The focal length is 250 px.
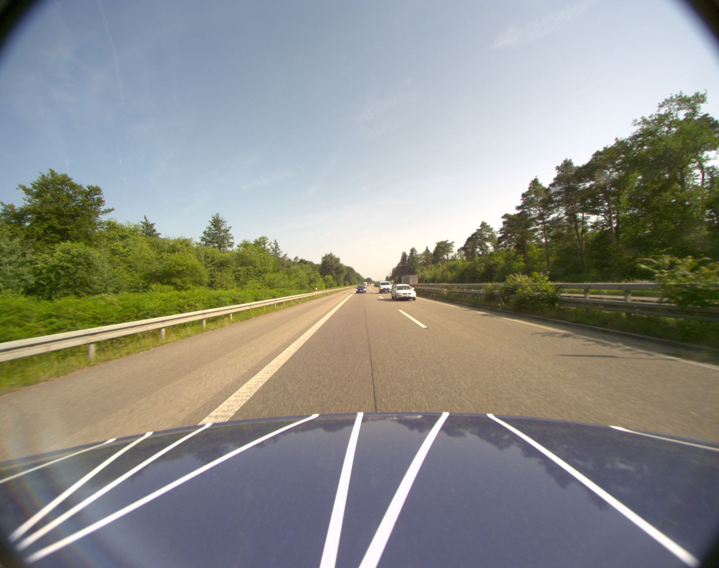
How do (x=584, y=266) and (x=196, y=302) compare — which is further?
(x=584, y=266)

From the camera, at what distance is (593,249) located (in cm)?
4787

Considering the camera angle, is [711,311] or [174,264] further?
[174,264]

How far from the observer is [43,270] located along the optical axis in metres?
22.1

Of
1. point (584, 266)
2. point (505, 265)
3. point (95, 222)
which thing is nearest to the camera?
point (95, 222)

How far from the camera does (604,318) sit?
7.46 meters

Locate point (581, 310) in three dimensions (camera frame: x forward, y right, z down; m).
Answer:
(8.53, 7.45, 0.79)

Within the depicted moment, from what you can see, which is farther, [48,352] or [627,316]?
[627,316]

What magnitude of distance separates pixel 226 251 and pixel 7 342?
77691 mm

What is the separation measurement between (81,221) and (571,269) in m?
71.8

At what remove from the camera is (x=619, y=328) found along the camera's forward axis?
675 centimetres

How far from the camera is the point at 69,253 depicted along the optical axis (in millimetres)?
23732

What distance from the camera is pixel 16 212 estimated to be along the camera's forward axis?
29.7m

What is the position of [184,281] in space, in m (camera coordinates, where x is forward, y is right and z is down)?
(27.91, -19.55, -0.54)

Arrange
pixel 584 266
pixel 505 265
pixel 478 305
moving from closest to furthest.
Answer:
pixel 478 305 → pixel 584 266 → pixel 505 265

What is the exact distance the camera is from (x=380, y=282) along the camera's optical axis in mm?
45487

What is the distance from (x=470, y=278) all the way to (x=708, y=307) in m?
72.1

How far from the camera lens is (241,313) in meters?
13.7

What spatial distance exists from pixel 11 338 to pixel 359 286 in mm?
42340

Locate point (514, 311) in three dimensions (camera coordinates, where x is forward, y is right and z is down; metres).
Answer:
(11.31, 6.89, 1.13)

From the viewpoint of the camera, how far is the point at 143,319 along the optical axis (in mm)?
8072

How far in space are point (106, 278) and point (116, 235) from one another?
30930mm

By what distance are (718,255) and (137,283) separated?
6198 centimetres
